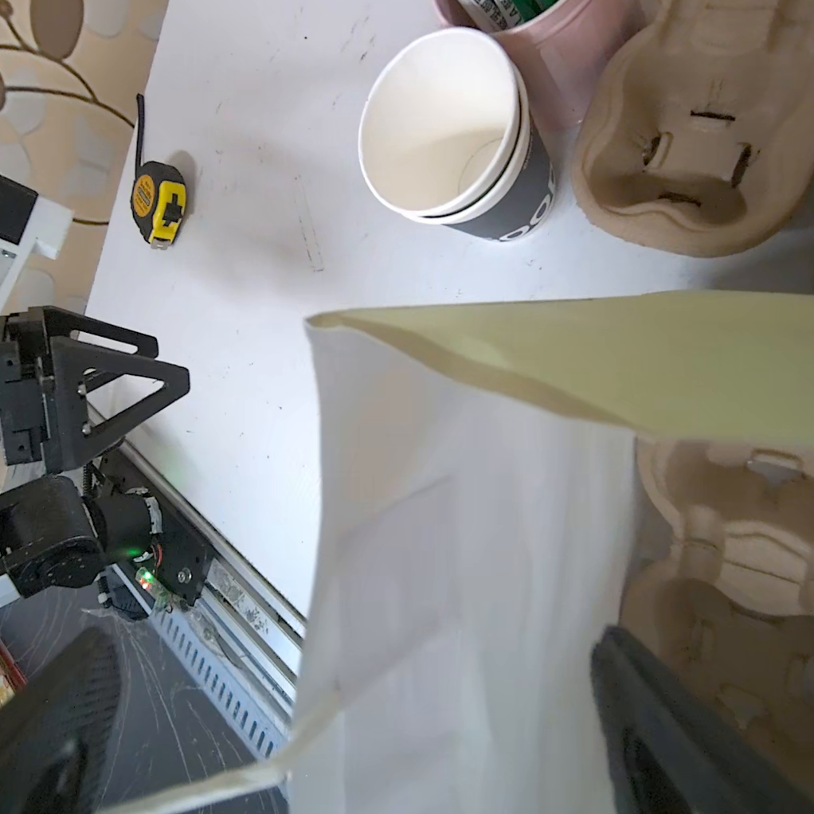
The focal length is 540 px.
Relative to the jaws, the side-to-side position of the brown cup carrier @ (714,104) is 7.7 inches to the right.
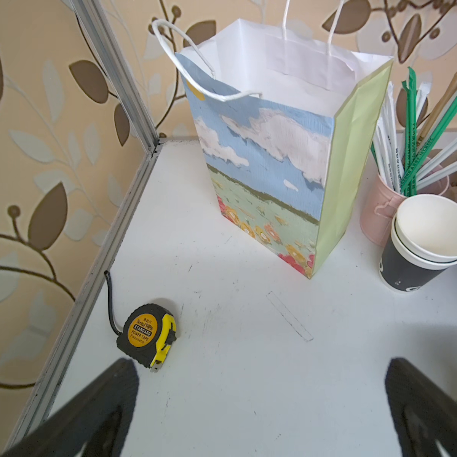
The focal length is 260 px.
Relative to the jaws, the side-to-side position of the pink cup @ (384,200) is 7.1 inches to the right.
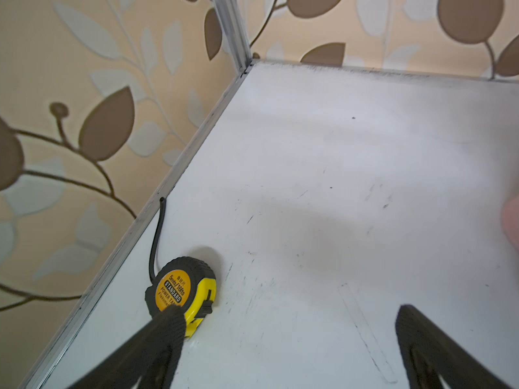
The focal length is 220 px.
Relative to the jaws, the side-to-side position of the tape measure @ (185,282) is 4.5 inches to the left.
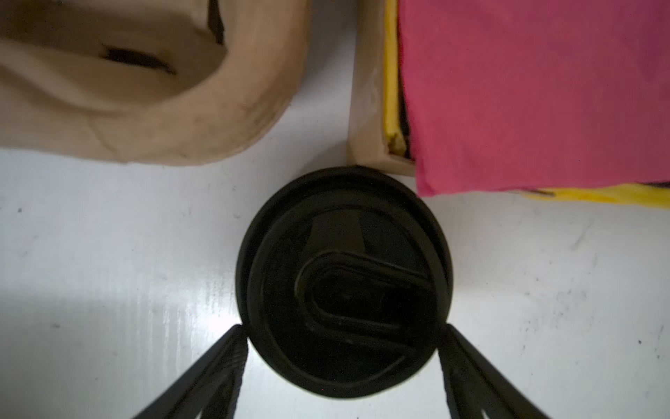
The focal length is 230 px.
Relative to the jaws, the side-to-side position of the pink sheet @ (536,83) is 2.4 inches to the right.
